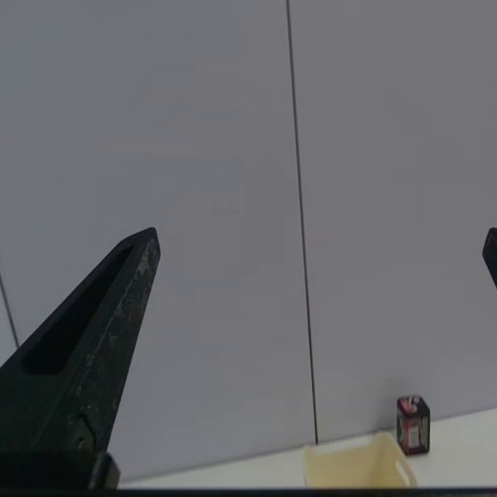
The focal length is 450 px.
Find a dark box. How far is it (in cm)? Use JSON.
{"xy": [413, 424], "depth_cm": 65.6}
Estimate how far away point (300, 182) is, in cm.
59.3
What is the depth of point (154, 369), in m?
0.634
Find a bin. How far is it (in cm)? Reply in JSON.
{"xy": [357, 464], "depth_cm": 55.9}
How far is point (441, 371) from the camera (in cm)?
72.8
